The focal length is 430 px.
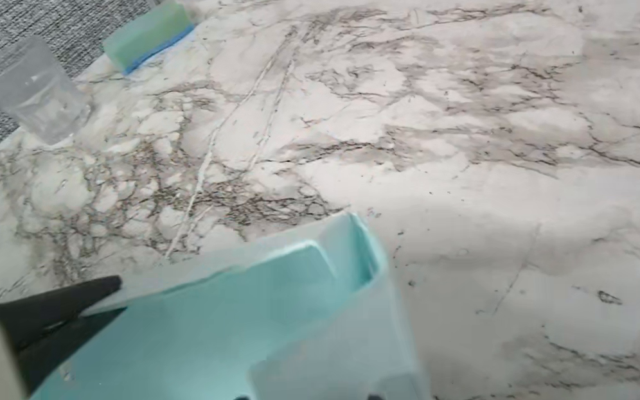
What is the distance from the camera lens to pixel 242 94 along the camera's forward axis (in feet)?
1.349

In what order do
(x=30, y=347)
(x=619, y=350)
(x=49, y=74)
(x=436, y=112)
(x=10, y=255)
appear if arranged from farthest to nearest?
(x=49, y=74) → (x=10, y=255) → (x=436, y=112) → (x=619, y=350) → (x=30, y=347)

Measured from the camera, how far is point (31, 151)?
493mm

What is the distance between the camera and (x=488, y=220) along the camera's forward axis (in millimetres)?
237

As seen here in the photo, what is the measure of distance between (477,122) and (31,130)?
463 millimetres

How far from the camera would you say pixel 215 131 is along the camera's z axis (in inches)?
15.20

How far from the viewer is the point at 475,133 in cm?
27.7

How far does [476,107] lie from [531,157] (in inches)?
2.21

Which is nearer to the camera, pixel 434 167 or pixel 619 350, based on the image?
pixel 619 350

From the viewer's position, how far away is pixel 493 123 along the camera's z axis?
0.913ft

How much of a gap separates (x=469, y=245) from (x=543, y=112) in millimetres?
102

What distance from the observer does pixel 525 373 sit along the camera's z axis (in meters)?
0.188

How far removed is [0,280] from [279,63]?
0.303 m

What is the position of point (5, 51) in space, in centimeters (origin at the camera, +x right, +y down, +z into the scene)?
(-34.8, -15.5, 46.0)

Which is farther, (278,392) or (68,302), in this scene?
(68,302)

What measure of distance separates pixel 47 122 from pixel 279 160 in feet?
1.015

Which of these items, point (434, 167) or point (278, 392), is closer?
point (278, 392)

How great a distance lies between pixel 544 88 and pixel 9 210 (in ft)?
1.592

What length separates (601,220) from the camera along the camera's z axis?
216 millimetres

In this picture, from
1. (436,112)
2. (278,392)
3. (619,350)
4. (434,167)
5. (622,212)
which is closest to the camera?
(278,392)

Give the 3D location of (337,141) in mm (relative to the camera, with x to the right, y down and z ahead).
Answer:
(12, -41, 319)

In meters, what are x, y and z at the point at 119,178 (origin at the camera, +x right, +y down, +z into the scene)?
(-0.185, -0.020, 0.393)

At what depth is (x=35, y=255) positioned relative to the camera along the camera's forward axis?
1.189ft
